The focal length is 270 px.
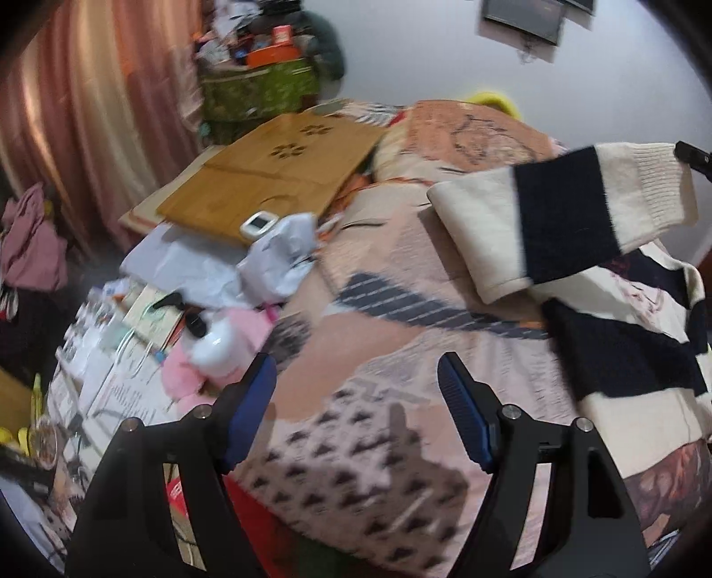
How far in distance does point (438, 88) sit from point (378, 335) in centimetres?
150.9

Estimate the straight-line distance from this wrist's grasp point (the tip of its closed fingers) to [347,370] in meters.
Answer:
0.067

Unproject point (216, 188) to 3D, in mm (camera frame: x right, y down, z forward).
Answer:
(-272, -190, 455)

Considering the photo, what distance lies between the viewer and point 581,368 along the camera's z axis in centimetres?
15.7

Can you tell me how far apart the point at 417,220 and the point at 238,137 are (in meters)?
1.492

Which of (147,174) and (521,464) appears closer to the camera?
(521,464)

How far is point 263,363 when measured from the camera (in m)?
0.103

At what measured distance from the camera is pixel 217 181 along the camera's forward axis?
18.49 inches

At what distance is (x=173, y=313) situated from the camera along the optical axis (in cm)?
40.0

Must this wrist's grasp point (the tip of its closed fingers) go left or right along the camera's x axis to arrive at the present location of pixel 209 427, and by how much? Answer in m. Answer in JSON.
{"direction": "left", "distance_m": 0.044}

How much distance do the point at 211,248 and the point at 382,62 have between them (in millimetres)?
1398

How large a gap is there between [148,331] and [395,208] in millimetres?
451

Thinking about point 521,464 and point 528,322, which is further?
point 528,322

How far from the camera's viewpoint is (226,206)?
424mm

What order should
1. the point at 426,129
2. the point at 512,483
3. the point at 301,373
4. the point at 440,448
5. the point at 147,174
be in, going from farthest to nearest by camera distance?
the point at 147,174 → the point at 426,129 → the point at 301,373 → the point at 440,448 → the point at 512,483

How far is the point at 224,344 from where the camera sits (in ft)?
0.885

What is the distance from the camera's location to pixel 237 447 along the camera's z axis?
67 mm

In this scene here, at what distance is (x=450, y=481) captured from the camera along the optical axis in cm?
11.9

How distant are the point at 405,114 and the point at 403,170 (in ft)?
1.174

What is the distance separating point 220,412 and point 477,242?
0.233 meters

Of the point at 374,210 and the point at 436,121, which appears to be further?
the point at 436,121

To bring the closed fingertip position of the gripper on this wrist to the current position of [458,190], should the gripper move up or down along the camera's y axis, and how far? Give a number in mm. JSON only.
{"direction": "up", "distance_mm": 135}

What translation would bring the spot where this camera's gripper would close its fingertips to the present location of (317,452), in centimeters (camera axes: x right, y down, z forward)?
(-2.4, 6.6, 1.3)

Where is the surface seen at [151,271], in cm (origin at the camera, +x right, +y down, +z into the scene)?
(-41.3, -3.1, 43.9)

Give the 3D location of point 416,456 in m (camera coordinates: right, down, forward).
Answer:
(0.035, 0.099, 0.135)

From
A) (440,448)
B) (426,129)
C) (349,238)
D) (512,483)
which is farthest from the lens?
(426,129)

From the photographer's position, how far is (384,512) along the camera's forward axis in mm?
110
